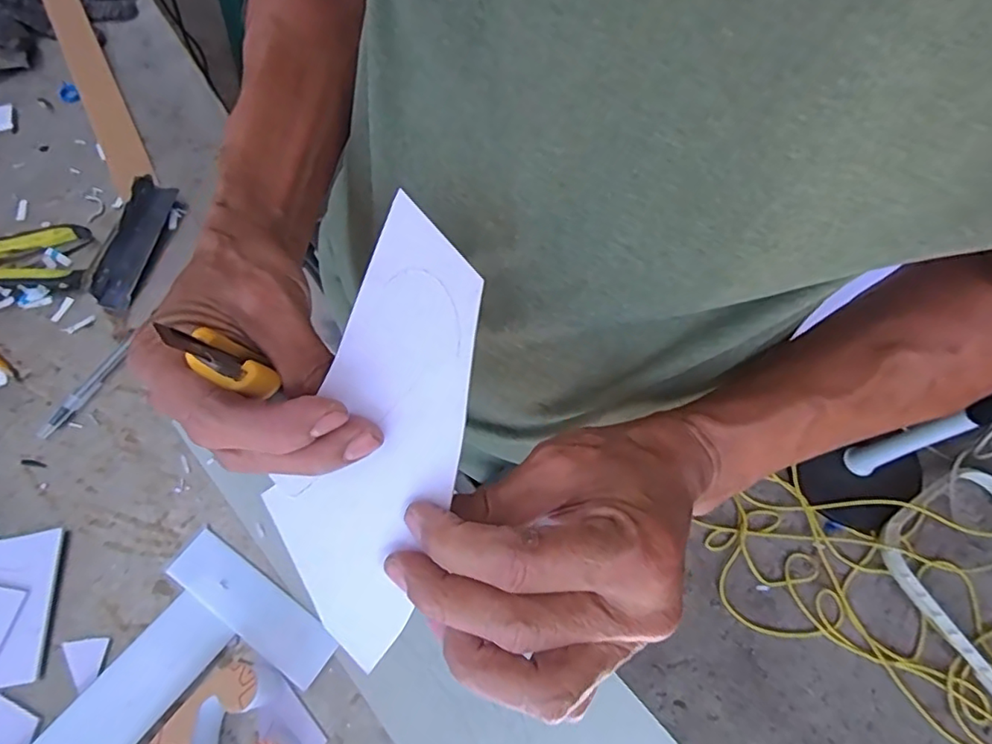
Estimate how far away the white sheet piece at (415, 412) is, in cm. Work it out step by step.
Edges: (452, 244), (321, 623)
True size ≈ 15.5 cm
Apparent size = √((452 − 321)² + (623 − 244)²) = 401 px
Focal length ≈ 570 px
Depth = focal length × true size / apparent size = 570 × 15.5 / 401 = 22.0 cm
